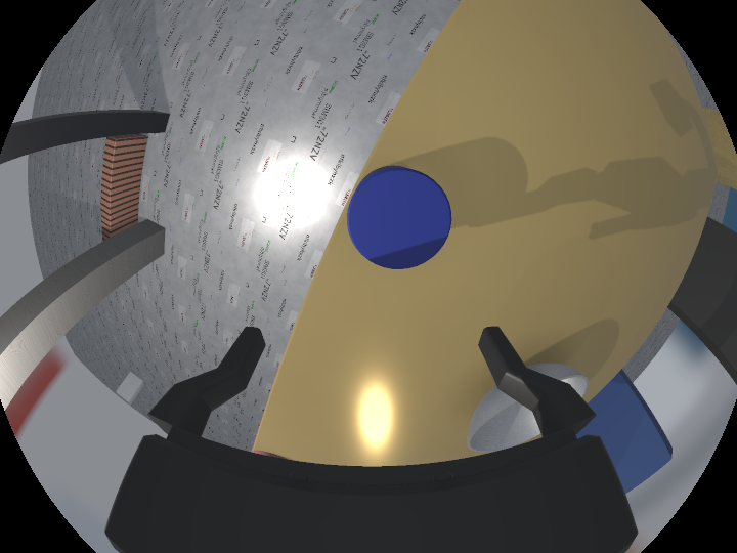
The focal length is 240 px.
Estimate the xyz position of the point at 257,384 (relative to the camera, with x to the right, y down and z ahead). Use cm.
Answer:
(-77.4, 75.2, 144.5)

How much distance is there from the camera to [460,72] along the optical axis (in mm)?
103

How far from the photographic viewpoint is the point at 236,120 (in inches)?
28.33

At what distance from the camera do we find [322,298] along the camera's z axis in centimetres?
18.0

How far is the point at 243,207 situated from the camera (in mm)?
893

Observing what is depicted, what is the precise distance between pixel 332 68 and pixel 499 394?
39.92 inches

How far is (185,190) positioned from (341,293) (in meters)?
1.14

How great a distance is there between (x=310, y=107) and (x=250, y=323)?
107.4 centimetres

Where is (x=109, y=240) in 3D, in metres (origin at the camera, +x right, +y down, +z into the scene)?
(-1.177, -0.165, 0.628)

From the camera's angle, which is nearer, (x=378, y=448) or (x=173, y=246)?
(x=378, y=448)

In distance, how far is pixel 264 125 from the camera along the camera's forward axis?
74.0 cm

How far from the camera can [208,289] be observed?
1.09 m

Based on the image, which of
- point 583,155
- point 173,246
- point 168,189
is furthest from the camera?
point 173,246

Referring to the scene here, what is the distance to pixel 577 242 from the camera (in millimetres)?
152

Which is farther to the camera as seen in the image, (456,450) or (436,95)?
(456,450)

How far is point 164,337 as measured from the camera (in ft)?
4.26

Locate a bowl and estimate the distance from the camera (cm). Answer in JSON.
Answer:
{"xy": [515, 417], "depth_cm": 24.7}

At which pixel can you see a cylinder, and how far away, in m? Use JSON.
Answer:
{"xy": [398, 217], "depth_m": 0.109}

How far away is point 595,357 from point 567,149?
11.92 inches
